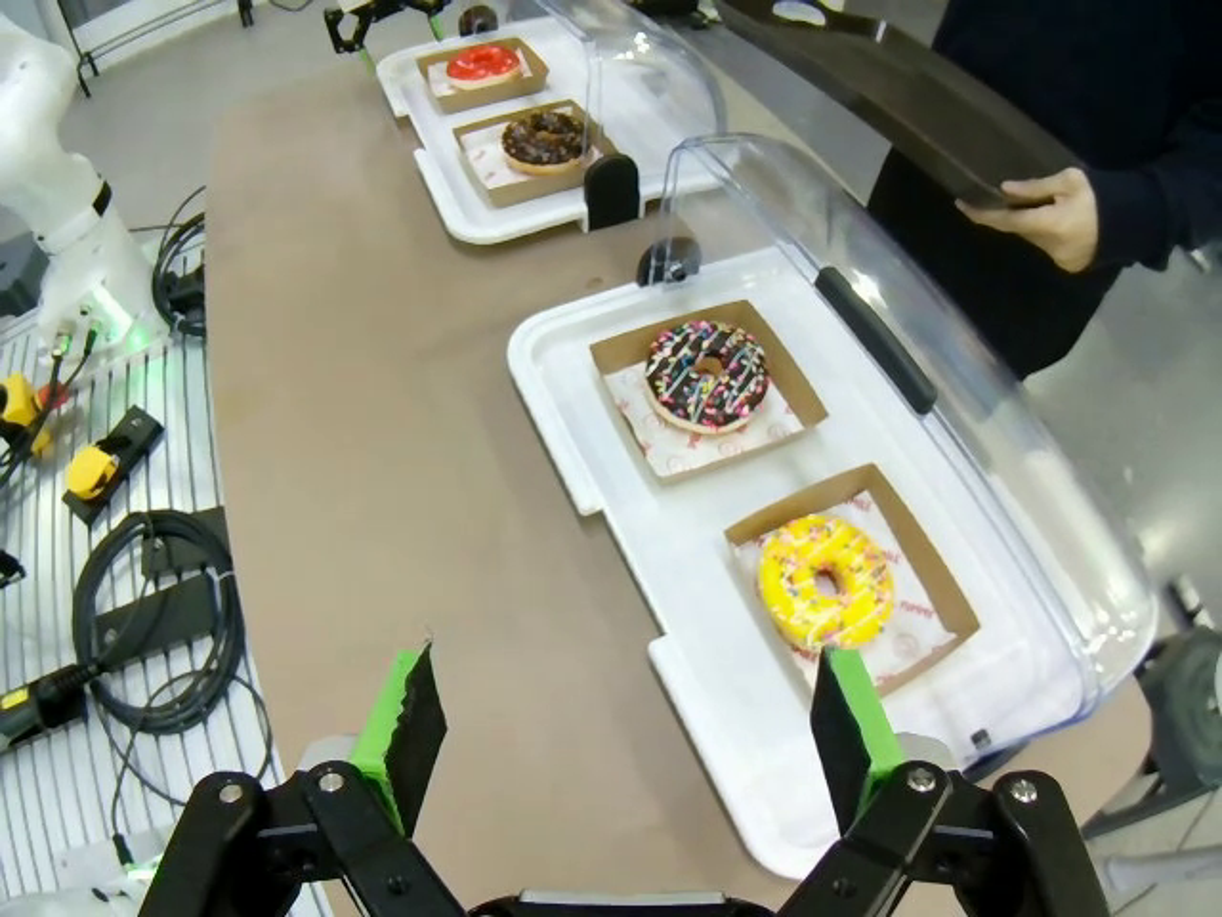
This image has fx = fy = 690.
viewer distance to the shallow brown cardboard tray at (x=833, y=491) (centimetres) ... 47
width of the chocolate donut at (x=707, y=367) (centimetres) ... 9
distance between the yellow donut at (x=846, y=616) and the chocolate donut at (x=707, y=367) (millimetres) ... 209
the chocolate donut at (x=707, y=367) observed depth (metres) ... 0.51
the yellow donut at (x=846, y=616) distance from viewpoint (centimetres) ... 41
